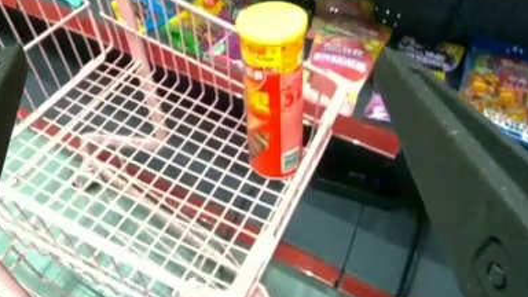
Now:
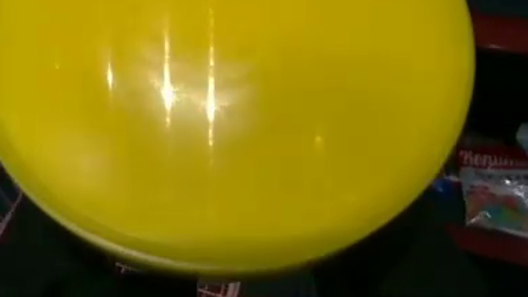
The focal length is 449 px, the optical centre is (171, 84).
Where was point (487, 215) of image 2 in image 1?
out of view
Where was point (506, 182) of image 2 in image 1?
out of view
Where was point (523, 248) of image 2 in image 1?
out of view
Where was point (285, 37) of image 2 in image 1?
out of view
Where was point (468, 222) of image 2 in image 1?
out of view
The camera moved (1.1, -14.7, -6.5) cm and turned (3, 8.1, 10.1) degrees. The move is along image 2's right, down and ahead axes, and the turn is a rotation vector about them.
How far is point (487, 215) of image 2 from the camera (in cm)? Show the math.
Match in image 1: out of view, so can't triangulate
Depth ~ 78.1 cm
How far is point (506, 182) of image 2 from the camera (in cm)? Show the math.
Match in image 1: out of view, so can't triangulate
Depth ~ 80.3 cm
